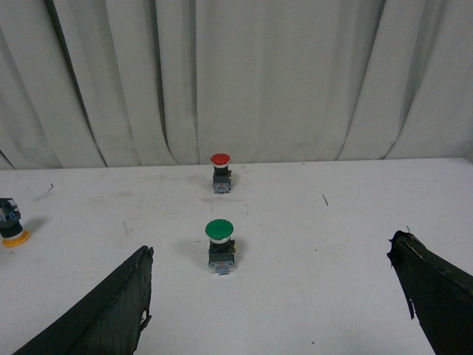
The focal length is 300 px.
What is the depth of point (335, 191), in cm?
60.3
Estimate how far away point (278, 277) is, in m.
0.42
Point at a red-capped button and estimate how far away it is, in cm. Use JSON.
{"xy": [219, 159], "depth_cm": 57.4}
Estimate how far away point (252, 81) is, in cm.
58.4
